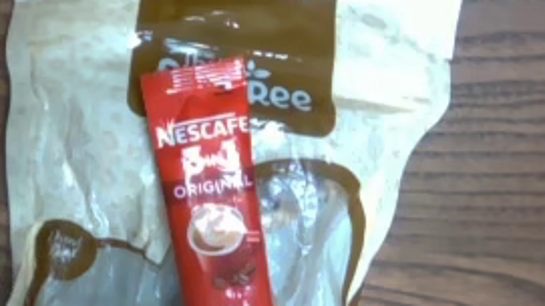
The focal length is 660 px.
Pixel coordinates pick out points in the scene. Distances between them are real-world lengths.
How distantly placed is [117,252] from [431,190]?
0.12 meters

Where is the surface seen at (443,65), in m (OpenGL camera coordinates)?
(0.059, 0.030, -0.254)

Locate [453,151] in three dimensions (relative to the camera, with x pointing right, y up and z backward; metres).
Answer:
(0.066, 0.000, -0.267)

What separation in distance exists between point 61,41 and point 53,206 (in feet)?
0.18

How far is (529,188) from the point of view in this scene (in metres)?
0.28

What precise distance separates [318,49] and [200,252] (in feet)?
0.27

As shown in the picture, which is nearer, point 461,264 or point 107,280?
point 107,280

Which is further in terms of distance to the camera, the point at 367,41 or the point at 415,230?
the point at 415,230

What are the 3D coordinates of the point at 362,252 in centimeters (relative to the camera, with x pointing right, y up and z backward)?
(3.2, -3.7, -25.3)

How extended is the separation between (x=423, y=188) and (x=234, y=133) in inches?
3.55

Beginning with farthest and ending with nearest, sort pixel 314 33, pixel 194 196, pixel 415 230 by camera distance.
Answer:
pixel 415 230 > pixel 314 33 > pixel 194 196

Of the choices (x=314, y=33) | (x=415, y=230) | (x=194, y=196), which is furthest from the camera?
(x=415, y=230)

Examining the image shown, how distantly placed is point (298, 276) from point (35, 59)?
11.7 cm

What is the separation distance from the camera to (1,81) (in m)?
0.22

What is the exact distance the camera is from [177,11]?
0.22m

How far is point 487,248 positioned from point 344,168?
76 millimetres

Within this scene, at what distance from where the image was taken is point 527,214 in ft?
0.91

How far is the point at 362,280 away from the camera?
0.862 feet

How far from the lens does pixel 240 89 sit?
0.21m

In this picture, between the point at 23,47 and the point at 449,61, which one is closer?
the point at 23,47

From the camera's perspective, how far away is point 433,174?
0.873ft

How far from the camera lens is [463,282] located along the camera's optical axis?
0.27 m

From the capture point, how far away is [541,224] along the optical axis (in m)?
0.28
